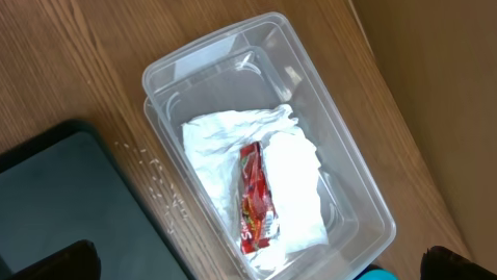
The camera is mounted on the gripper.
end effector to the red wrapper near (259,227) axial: 25.1 centimetres
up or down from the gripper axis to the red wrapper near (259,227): down
